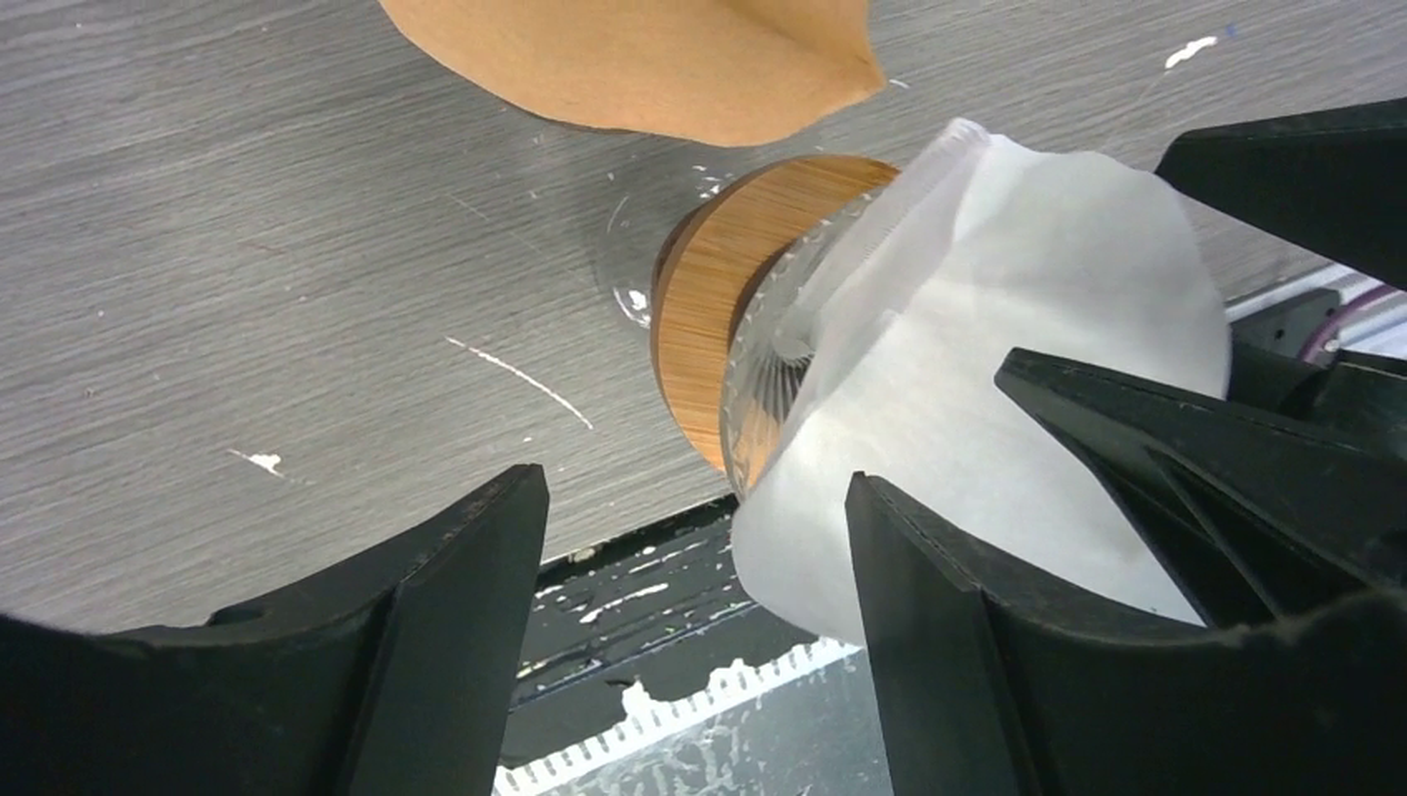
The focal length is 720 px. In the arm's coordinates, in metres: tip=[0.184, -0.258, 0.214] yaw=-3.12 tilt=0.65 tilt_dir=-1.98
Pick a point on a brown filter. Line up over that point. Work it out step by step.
Brown filter: pixel (720, 73)
Where the gripper would land: (566, 324)
Offset right in the image ~ 0.000 m
Offset up in the image ~ 0.077 m
Image right, in the arm's axes = (cos(yaw), sin(yaw)) = (cos(-3.12), sin(-3.12)) = (-1.000, -0.022)
Image up, in the arm's axes = (-sin(yaw), cos(yaw)) = (0.022, -1.000)
Move = offset right * image right + offset up * image up = 0.000 * (-1.000, -0.022) + 0.077 * (0.022, -1.000) = (0.002, -0.077) m
New position = tip + move = (0.184, -0.258) + (0.002, -0.077) = (0.186, -0.335) m
Length of the move = sqrt(0.002**2 + (-0.077)**2) = 0.077 m
Lined up before moving (within 0.02 m)? 0.077 >= 0.02, so no
